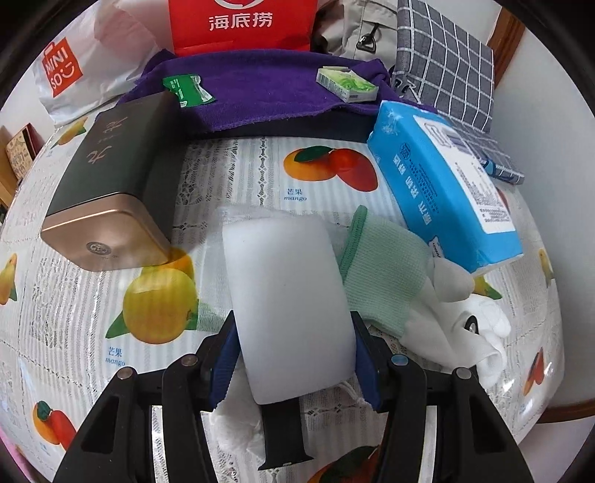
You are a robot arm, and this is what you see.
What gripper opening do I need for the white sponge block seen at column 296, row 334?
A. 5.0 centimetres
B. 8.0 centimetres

A

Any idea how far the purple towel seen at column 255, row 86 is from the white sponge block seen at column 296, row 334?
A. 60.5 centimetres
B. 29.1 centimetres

B

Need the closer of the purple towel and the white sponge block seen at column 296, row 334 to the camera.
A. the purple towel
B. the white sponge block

B

